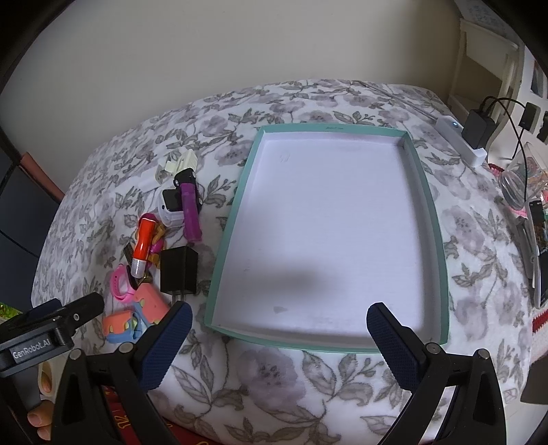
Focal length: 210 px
What distance separates the point at (358,89) from the camera? Measure in cm.
Approximately 36.6 centimetres.
Can you tell how far the point at (117,142) is from the camera? Measure in cm.
Approximately 51.4 centimetres.
How far is the point at (451,296) from where the picture was taken? Measure in cm.
Approximately 16.9 centimetres.
distance from camera to the point at (169,87)? Measure in cm.
Approximately 44.2 centimetres.
Straight-line distance, the point at (373,168) to the point at (169,87)? Measure in cm.
Approximately 60.8 centimetres.
